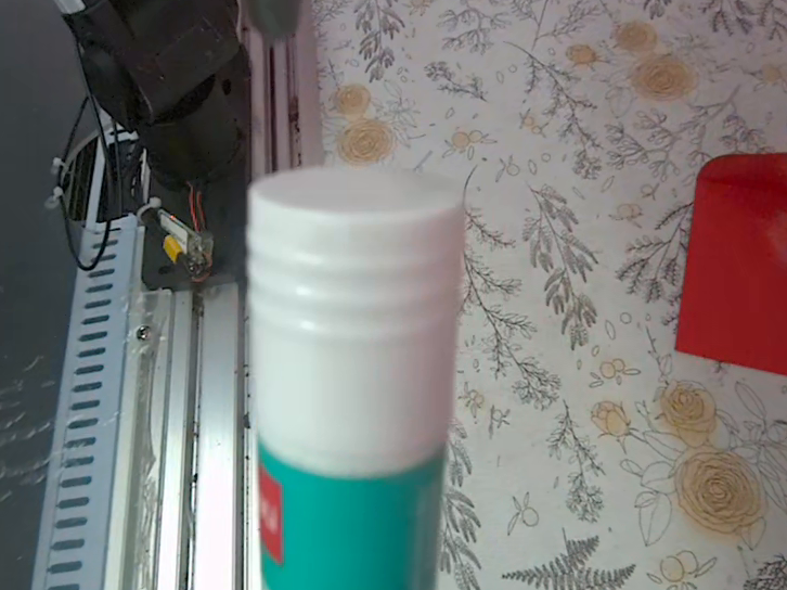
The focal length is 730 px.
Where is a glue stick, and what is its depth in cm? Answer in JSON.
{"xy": [355, 236], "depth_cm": 6.1}
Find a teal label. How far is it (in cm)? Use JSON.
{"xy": [347, 535], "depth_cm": 6.8}
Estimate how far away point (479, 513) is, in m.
0.354
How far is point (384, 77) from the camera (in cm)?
51.4
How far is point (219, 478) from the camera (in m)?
0.381
